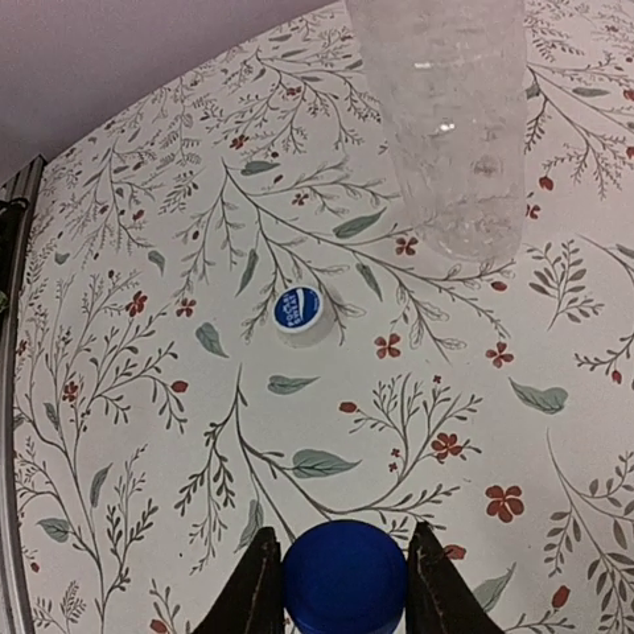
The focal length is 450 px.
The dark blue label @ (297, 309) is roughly 2 cm across.
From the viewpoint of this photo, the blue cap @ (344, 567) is 9 cm away.
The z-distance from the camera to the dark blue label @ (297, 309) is 23 cm.
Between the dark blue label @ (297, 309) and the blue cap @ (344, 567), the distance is 16 cm.
